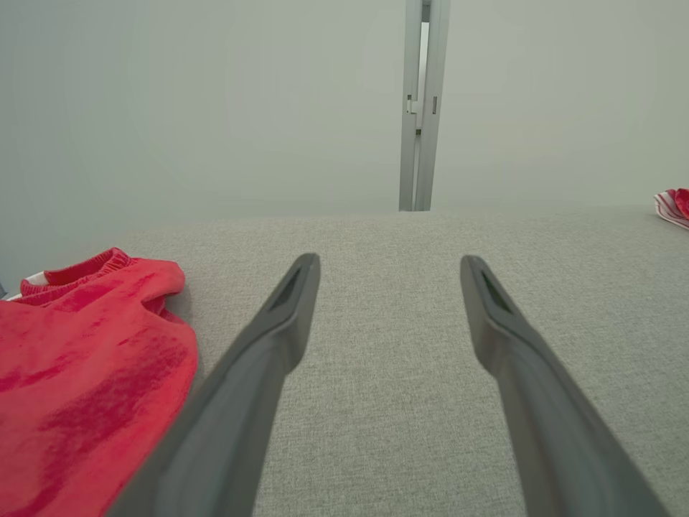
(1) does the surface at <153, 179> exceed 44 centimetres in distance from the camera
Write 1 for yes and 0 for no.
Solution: 1
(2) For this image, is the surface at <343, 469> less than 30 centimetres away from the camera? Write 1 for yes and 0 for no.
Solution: 1
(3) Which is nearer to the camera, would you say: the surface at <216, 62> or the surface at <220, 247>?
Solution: the surface at <220, 247>
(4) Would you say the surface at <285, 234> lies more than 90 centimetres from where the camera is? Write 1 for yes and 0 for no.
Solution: 0
